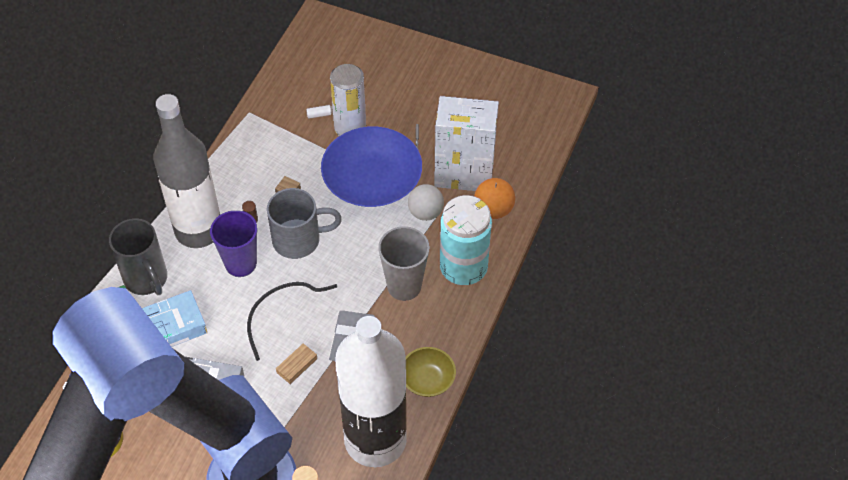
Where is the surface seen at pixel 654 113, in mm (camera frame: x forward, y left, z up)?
(2915, -535, 293)

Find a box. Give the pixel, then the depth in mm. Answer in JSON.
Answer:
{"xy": [177, 318], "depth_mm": 1843}

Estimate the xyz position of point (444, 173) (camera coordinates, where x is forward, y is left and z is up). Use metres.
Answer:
(1.987, -0.032, 0.105)

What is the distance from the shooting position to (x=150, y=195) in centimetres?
277.4

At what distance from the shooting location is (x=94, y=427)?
1.259 metres

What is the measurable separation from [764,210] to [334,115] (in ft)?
3.792

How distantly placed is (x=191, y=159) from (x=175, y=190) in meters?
0.063

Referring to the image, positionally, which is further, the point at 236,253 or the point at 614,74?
the point at 614,74

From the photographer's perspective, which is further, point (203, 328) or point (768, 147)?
point (768, 147)

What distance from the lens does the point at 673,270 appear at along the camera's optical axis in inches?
105.13

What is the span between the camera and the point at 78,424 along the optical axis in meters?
1.256

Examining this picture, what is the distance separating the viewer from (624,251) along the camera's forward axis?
8.849ft

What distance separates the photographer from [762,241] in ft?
8.903

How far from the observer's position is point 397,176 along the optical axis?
202.3cm

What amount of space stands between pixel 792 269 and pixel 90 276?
58.61 inches

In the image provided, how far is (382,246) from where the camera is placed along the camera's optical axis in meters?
1.837

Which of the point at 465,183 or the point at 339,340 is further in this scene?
the point at 465,183

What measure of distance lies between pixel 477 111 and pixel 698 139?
111.0cm
